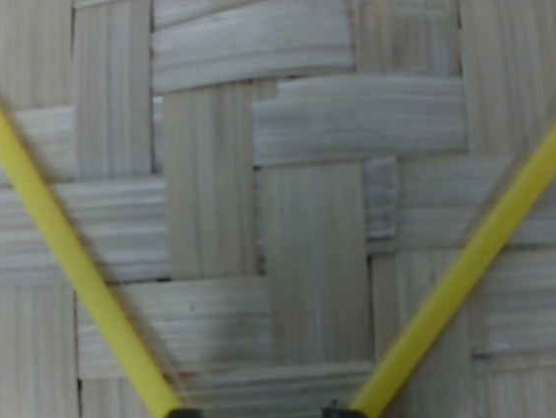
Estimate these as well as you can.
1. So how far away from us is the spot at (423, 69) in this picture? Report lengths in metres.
It's about 0.123 m away.
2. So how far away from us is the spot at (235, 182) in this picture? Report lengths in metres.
It's about 0.123 m away.
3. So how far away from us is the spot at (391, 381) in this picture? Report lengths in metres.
It's about 0.119 m away.
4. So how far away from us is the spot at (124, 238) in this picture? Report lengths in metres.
It's about 0.125 m away.
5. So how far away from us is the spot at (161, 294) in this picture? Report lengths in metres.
It's about 0.124 m away.
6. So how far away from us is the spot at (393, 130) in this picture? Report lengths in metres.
It's about 0.122 m away.
